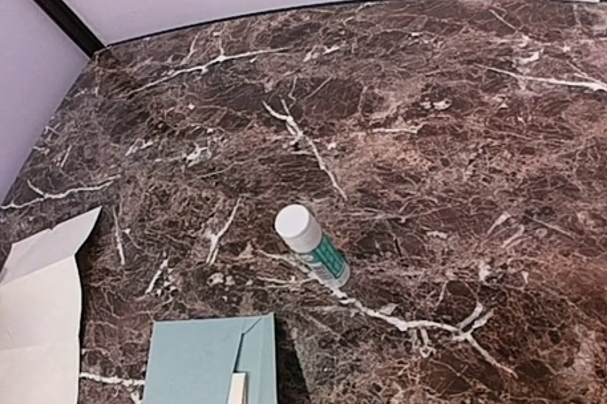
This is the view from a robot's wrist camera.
Would a 2 inches slot accommodate the glue stick widthwise? Yes.
How far is the glue stick located at (296, 225) from the envelope located at (31, 351) (inches)? I get 14.7 inches.
Which is the closer of the two, the glue stick or the envelope located at (31, 351)? The glue stick is closest.
